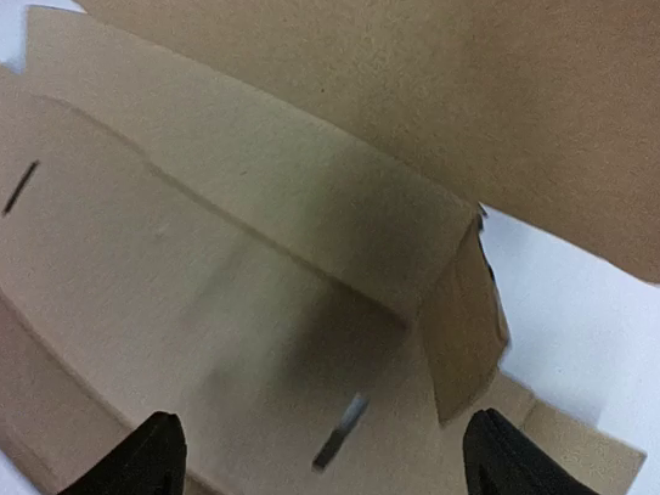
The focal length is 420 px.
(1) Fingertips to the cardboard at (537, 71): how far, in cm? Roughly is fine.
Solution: Estimated at 9 cm.
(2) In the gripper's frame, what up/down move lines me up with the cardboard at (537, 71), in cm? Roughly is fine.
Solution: Move the gripper 8 cm up.
